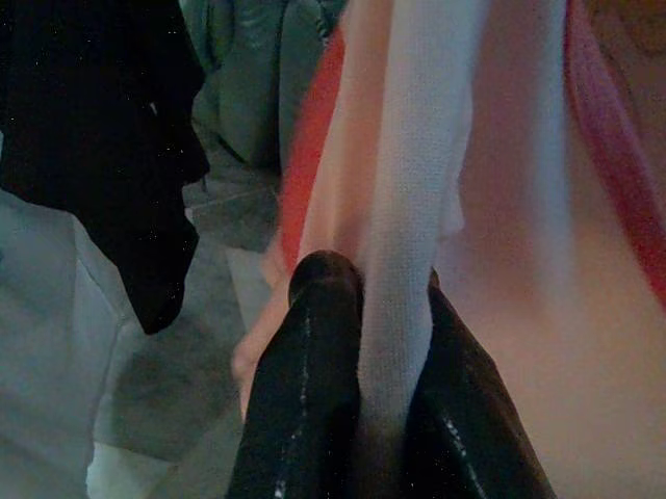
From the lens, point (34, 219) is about 42 cm away.
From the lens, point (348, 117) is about 9 cm away.
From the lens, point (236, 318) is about 83 cm away.
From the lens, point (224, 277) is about 88 cm away.
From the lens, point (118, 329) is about 76 cm away.
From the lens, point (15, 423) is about 40 cm away.
